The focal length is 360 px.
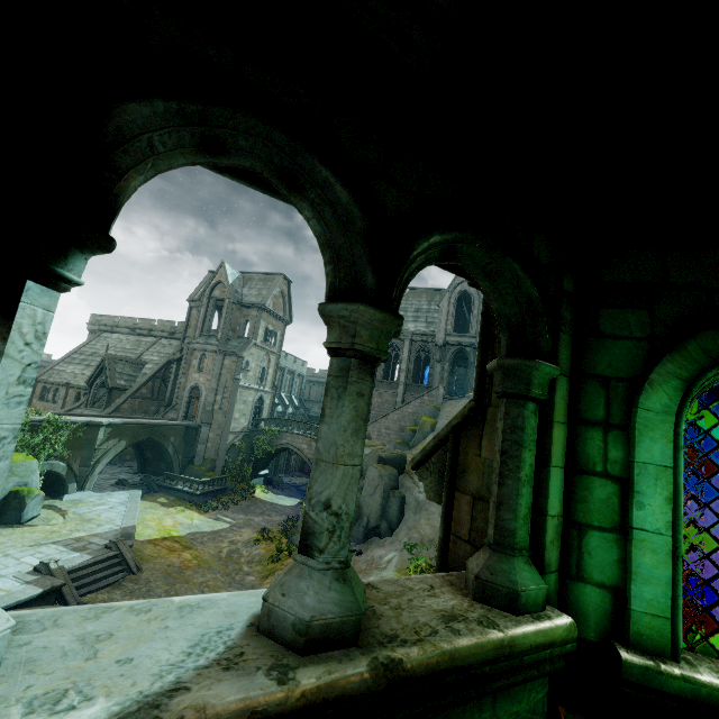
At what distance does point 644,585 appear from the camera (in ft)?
7.37

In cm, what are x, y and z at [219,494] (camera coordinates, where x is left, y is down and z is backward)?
(1238, 1198, -3181)

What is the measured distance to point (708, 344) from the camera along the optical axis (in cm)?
240

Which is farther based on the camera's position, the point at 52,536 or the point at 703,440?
the point at 52,536

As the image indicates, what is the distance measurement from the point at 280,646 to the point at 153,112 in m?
2.19

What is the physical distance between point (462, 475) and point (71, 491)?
1147 inches

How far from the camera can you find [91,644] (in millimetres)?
1354

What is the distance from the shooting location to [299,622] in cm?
149

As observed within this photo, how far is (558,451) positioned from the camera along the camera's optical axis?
8.14 ft

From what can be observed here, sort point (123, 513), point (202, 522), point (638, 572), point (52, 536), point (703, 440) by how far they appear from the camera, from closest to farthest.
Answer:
point (638, 572)
point (703, 440)
point (52, 536)
point (123, 513)
point (202, 522)

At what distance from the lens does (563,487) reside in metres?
2.48

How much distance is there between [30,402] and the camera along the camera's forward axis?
38969mm

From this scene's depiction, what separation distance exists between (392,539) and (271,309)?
27.5m

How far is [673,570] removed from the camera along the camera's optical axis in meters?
2.21

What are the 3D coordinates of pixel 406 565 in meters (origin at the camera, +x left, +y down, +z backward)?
(-2.27, 10.02, -17.47)

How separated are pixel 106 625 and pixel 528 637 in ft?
6.69

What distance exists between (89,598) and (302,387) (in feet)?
135

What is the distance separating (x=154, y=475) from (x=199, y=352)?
12280 millimetres

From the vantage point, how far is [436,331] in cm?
3759

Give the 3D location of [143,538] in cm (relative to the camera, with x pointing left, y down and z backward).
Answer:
(1245, 1032, -2070)

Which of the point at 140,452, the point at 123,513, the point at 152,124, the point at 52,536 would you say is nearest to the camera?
the point at 152,124

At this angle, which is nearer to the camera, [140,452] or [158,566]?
[158,566]

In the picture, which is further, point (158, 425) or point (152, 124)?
point (158, 425)
